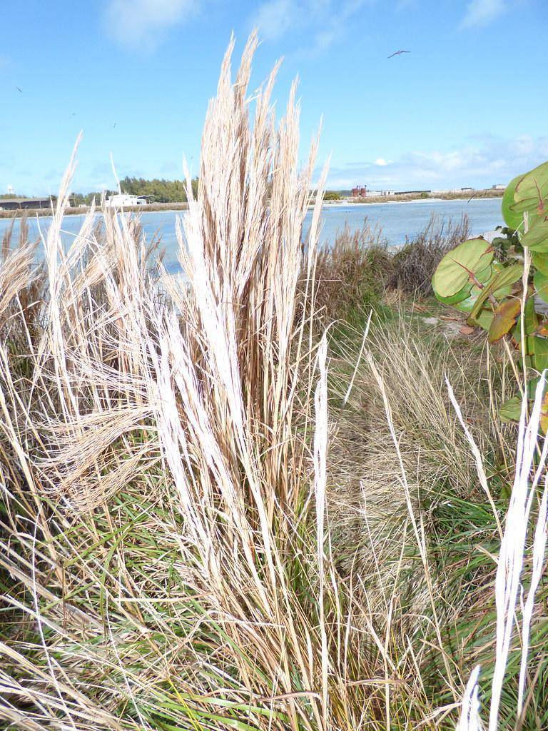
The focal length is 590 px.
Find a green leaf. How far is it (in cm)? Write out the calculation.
Position in the image: (461, 266)
Edges: (434, 291), (488, 242)
Span in the image = sqrt((488 - 434)^2 + (291 - 242)^2) = 73 px
Physical span: about 16.0 cm
Depth = focal length * physical span / span in the image = 590 * 16.0 / 73 = 129.3 cm
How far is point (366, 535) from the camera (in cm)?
149.3
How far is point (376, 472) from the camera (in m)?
1.70
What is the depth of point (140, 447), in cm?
147.8
